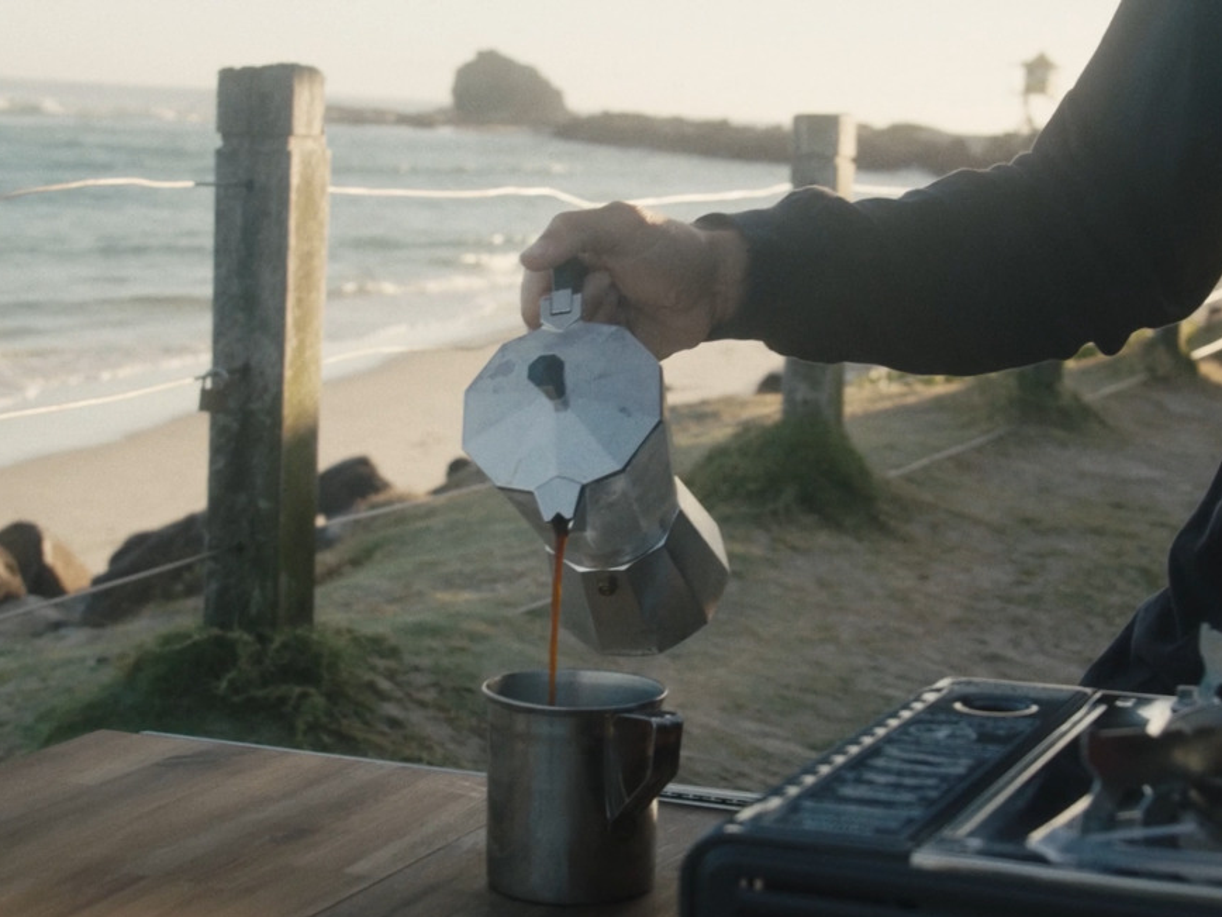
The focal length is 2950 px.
The metal camping mug at <576, 785> lies at roughly 118.7 centimeters from the camera.
Between the metal camping mug at <576, 785> and the aluminum moka pot body at <599, 481>, the distance is 13.1 centimeters.
The metal camping mug at <576, 785> has a width of 7.0 centimeters.
Measured from the camera, the aluminum moka pot body at <599, 481> is 114.3 centimeters away.
